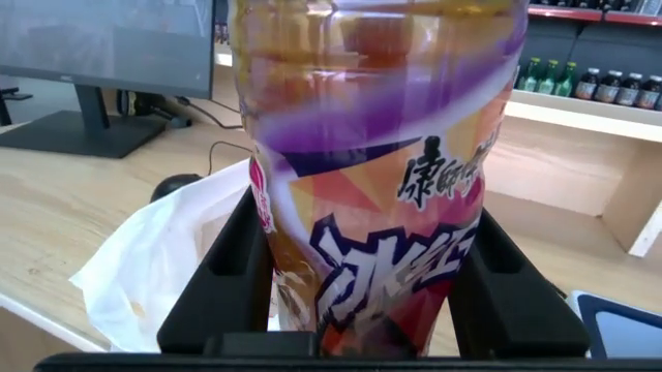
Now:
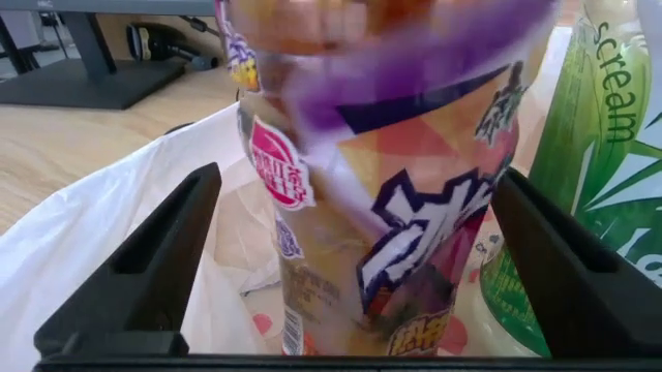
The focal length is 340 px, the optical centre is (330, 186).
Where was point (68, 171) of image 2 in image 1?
[91, 203]
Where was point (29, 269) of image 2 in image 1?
[141, 244]
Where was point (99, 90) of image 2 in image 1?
[98, 141]
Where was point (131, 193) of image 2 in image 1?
[175, 216]
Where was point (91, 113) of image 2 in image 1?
[93, 159]
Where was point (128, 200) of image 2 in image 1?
[174, 219]
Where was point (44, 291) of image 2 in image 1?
[146, 255]
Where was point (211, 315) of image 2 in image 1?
hidden
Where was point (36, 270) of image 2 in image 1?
[143, 245]
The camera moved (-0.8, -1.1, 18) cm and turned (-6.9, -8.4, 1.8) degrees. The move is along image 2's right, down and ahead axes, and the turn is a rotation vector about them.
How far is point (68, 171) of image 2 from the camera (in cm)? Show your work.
Match in image 1: (91, 203)
Lens distortion: small
Corrected for the turn = (91, 203) rotated by (6.9, 8.4, -1.8) degrees = (159, 168)
Parallax in x = 159 - 68 = 91 px
Pixels from centre = 159 - 330 = -171 px
Depth = (focal length * move right - pixels from centre * move ahead) / parallax = (340 * (-0.8) - (-171) * 18) / 91 = (-272 - (-3078)) / 91 = 2806 / 91 = 30.8 cm
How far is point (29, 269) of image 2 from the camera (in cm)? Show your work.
Match in image 1: (141, 244)
Lens distortion: small
Corrected for the turn = (141, 244) rotated by (6.9, 8.4, -1.8) degrees = (205, 205)
Parallax in x = 205 - 29 = 176 px
Pixels from centre = 205 - 330 = -125 px
Depth = (focal length * move right - pixels from centre * move ahead) / parallax = (340 * (-0.8) - (-125) * 18) / 176 = (-272 - (-2250)) / 176 = 1978 / 176 = 11.2 cm
